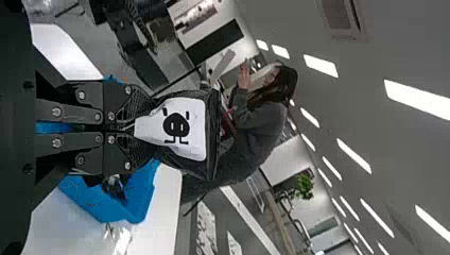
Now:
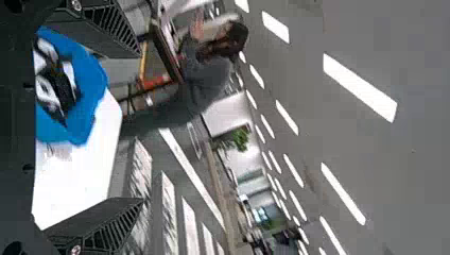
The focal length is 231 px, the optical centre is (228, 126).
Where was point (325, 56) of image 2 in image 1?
[387, 82]
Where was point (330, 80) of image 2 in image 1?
[401, 105]
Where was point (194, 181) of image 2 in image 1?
[262, 238]
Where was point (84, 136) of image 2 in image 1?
[142, 212]
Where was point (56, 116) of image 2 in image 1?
[115, 188]
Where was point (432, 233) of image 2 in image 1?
out of view
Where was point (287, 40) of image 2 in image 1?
[335, 75]
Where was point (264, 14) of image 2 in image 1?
[307, 57]
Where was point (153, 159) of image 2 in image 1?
[216, 219]
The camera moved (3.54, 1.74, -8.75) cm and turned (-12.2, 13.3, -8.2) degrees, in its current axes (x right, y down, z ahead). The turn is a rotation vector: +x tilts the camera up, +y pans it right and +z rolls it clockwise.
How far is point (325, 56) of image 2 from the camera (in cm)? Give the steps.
Same point in image 1: (387, 82)
Lens distortion: small
Without the rotation = (387, 82) rotated by (12.2, -13.3, 8.2) degrees = (331, 56)
Parallax in x = 331 - 325 = 6 px, too small to triangulate
Estimated depth ~ 303.6 cm
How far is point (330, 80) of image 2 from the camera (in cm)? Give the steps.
Same point in image 1: (401, 105)
Lens distortion: small
Without the rotation = (401, 105) rotated by (12.2, -13.3, 8.2) degrees = (337, 79)
Parallax in x = 337 - 330 = 7 px, too small to triangulate
Estimated depth ~ 321.0 cm
